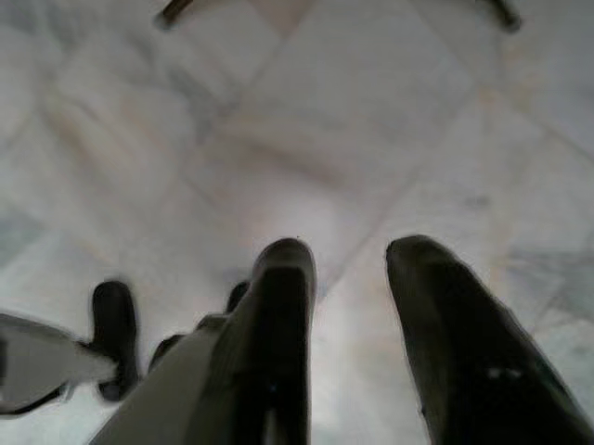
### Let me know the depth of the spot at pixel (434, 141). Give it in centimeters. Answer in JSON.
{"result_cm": 65.4}

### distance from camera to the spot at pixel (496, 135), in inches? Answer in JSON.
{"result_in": 25.8}

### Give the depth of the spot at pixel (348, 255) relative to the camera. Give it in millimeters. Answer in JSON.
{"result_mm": 649}

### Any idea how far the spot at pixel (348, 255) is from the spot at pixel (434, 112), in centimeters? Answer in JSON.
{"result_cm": 29.1}

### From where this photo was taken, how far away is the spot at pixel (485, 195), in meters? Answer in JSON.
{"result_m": 0.653}

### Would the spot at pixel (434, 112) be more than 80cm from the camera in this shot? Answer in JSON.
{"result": false}

